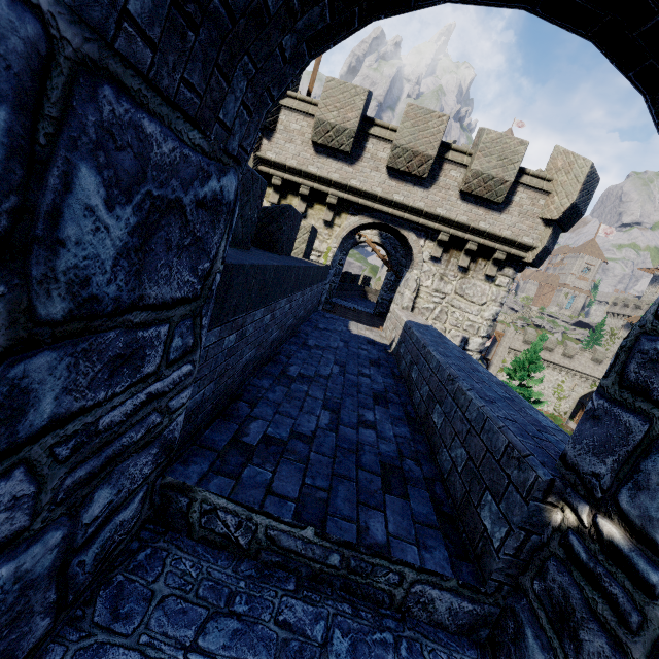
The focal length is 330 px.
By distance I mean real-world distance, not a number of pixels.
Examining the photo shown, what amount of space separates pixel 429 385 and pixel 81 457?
15.2 feet

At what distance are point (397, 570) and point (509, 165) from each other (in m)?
11.3

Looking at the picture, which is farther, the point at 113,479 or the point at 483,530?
the point at 483,530

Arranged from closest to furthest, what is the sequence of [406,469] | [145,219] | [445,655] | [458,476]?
[145,219]
[445,655]
[458,476]
[406,469]

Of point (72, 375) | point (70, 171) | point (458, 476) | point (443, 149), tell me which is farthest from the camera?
point (443, 149)

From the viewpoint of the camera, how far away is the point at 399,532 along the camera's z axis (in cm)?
278

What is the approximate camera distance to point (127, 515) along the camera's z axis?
2.17m

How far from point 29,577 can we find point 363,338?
8.94 metres

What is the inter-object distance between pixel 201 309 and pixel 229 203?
0.72 metres

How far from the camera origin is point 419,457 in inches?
163

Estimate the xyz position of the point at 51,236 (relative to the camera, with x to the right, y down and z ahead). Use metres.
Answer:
(-0.85, -0.28, 1.00)

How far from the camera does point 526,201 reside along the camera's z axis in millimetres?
10602

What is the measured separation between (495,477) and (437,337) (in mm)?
4979

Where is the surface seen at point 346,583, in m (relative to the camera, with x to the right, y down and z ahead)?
(0.13, 1.99, 2.58)

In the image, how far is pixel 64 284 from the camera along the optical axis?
3.62 feet

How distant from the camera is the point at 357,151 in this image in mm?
10758

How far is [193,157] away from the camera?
1.57m

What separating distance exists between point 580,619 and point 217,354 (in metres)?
3.06

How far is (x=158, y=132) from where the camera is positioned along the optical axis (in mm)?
1292

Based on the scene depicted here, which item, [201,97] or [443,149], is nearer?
[201,97]

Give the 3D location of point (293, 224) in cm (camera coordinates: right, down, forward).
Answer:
(-75, -222, 699)

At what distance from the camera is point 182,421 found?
263 centimetres
